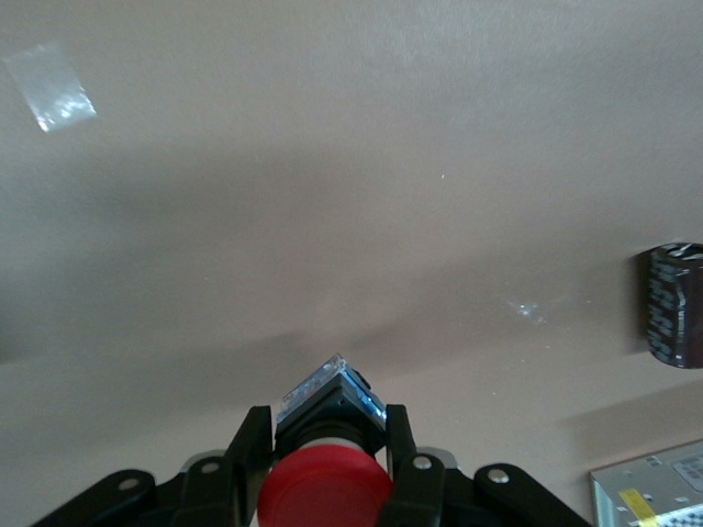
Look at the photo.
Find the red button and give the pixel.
(325, 493)
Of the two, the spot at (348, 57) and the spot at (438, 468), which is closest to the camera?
the spot at (438, 468)
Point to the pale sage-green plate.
not in view
